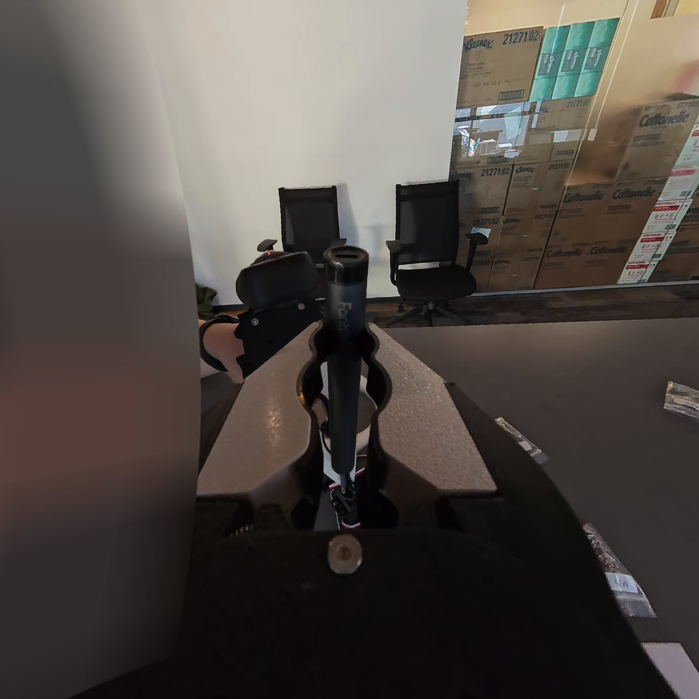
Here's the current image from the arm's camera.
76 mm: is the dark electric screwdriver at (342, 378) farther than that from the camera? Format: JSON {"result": true}
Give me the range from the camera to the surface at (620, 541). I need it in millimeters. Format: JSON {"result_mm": 239}
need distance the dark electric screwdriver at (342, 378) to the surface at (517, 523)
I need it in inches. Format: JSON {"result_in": 3.7}
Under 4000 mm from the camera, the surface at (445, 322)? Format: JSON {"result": true}
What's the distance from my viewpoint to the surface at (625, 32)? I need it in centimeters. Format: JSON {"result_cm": 169.0}
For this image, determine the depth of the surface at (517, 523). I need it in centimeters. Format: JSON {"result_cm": 5.8}
